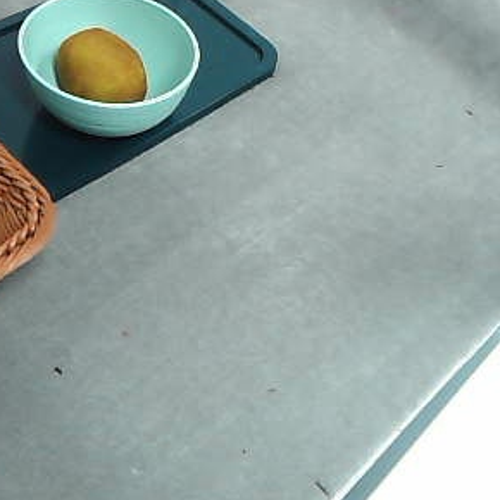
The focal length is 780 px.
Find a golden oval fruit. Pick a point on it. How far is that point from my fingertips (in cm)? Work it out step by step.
Where the fingertips would meet: pixel (245, 389), depth ≈ 12.3 cm
Golden oval fruit: pixel (99, 62), depth ≈ 52.9 cm
Ahead = object depth − fingertip depth = 52.9 − 12.3 = 40.6 cm
Right of the fingertips ≈ -9.6 cm
Down from the fingertips ≈ -12.3 cm
Distance = √(ahead² + right² + down²) = √(40.6² + (-9.6)² + (-12.3)²) = 43.5 cm
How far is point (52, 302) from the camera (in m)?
0.465
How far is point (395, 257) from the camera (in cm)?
53.3
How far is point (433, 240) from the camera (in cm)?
54.9
